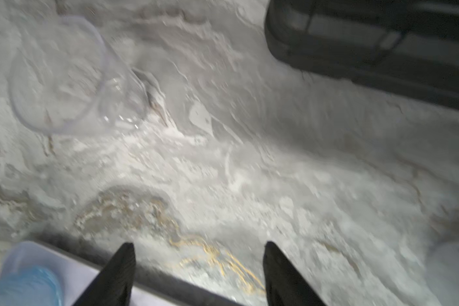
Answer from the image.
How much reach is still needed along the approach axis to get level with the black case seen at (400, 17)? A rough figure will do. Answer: 92 mm forward.
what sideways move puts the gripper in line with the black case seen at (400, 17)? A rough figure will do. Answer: Roughly 127 mm right for the black case seen at (400, 17).
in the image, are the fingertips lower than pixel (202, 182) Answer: Yes.
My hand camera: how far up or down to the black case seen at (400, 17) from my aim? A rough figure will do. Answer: 86 mm up.
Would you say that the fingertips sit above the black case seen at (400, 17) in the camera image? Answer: No.
